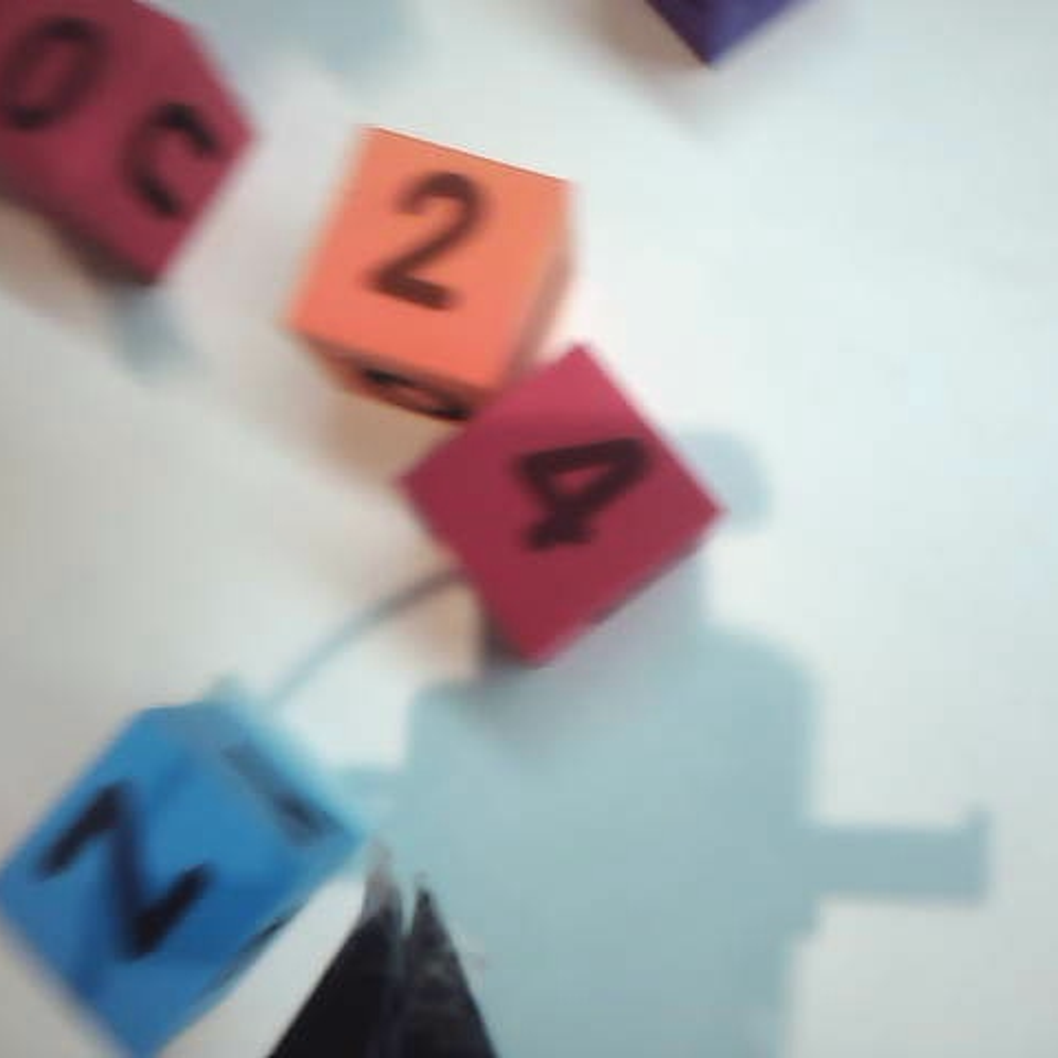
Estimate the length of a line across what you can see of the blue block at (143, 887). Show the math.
Physical size ≈ 7.2 cm
Opposite edges: (52, 971), (292, 752)
Apparent size = sqrt((292 - 52)^2 + (971 - 752)^2) = 325 px
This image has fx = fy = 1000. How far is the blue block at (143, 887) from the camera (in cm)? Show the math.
Distance = focal length * physical size / apparent size = 1000 * 7.2 / 325 = 22.2 cm
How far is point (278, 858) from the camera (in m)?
0.202
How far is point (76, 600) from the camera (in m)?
0.269
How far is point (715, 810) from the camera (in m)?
0.241
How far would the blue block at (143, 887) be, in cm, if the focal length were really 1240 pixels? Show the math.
Distance = focal length * physical size / apparent size = 1240 * 7.2 / 325 = 27.5 cm
